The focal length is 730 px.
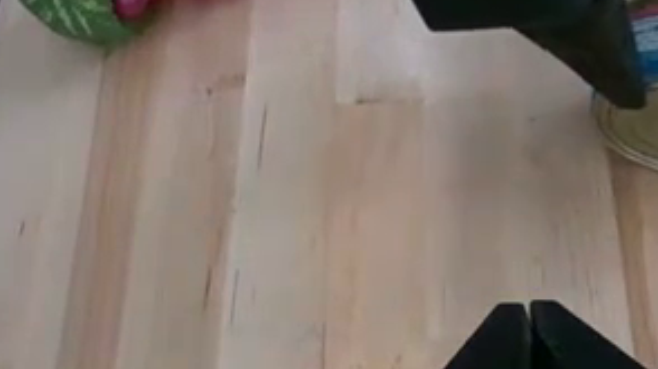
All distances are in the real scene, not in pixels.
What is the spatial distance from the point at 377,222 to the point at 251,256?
0.058 meters

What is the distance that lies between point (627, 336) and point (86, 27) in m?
0.297

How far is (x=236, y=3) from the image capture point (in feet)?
1.359

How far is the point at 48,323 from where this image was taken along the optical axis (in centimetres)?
34.7

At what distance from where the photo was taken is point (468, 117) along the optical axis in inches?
13.97

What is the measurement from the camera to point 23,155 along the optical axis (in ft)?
1.284

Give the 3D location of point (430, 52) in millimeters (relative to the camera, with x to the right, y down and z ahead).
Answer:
(53, -68, 377)

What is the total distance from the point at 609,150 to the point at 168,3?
24.8 centimetres

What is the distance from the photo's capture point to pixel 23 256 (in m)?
0.365

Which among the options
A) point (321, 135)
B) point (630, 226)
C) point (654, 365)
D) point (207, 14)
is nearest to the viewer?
point (654, 365)

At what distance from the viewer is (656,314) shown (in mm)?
293

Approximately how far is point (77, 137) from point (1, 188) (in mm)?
42

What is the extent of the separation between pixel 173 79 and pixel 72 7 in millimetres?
55

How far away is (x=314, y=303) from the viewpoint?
0.326 metres

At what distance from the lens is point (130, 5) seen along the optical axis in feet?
1.257

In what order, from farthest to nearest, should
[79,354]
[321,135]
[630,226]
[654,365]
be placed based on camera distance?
[321,135]
[79,354]
[630,226]
[654,365]

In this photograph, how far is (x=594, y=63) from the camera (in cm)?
25.0

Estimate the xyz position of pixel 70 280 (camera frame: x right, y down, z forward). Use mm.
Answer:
(-114, 44, 354)

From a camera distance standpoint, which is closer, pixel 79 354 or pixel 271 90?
pixel 79 354

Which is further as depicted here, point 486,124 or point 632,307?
point 486,124

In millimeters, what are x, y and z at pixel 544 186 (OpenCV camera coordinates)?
(101, 1, 331)

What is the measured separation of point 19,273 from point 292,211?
12.6 cm
